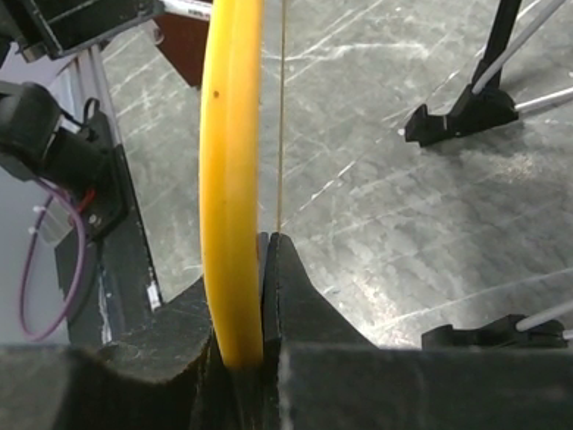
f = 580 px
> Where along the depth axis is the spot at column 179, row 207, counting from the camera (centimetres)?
56 cm, roughly.
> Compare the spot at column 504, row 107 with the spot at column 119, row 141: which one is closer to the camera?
The spot at column 504, row 107 sits closer.
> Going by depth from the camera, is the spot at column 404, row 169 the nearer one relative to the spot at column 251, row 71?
No
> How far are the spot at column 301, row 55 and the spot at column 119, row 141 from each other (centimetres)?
The distance is about 27 cm.
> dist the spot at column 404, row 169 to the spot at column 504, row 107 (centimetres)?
8 cm
